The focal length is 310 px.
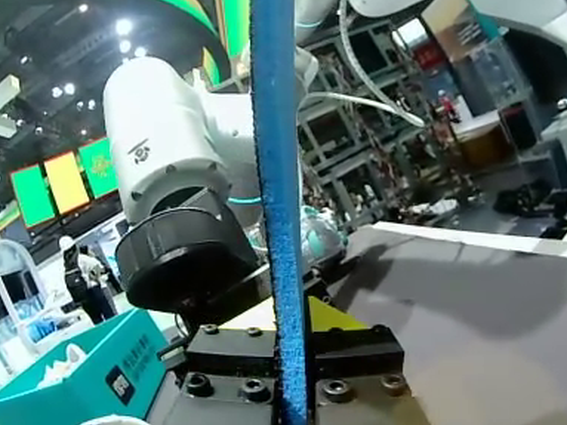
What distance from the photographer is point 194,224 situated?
0.159 metres

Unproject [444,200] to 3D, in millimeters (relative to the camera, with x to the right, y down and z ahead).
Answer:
(1604, -95, 2838)

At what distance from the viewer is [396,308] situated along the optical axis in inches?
16.36

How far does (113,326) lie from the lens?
63.3 centimetres

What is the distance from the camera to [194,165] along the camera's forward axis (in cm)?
22.7

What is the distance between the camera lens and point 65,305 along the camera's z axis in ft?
15.296

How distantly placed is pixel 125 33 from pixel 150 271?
233.45 inches

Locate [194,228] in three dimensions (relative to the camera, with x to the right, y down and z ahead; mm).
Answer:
(-46, 9, 157)

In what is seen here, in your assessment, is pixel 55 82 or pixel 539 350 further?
pixel 55 82

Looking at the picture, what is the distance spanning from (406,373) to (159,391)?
1.467ft

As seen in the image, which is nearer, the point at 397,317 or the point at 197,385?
the point at 197,385

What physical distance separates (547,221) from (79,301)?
432.6 centimetres

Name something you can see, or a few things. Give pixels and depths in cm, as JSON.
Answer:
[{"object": "insole", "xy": [277, 126], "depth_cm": 6.0}]

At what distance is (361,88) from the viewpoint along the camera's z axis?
7.533ft

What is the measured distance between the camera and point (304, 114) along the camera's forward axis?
229.8cm

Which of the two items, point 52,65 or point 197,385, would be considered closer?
point 197,385

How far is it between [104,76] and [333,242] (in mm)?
6388

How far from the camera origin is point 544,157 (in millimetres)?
1424
